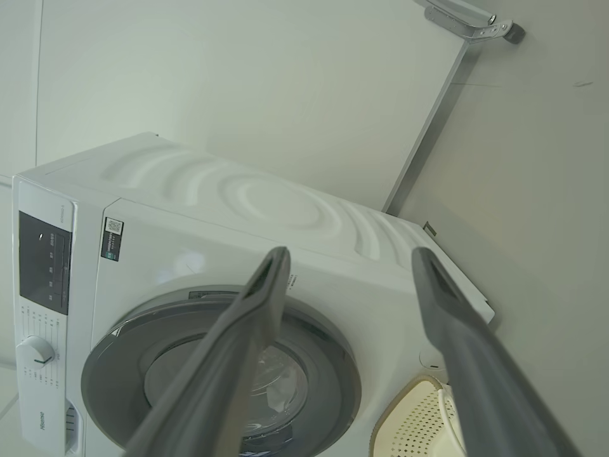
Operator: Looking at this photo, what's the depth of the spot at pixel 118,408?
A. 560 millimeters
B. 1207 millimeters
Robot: A.
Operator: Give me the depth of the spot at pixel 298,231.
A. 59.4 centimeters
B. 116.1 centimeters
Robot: A.
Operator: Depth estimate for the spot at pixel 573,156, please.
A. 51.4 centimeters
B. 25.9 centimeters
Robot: A.
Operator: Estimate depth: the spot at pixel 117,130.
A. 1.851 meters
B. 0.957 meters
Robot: B.
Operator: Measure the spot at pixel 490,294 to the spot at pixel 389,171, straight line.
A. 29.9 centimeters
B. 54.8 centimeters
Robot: B.
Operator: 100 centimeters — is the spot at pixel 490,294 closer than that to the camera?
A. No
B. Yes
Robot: B.
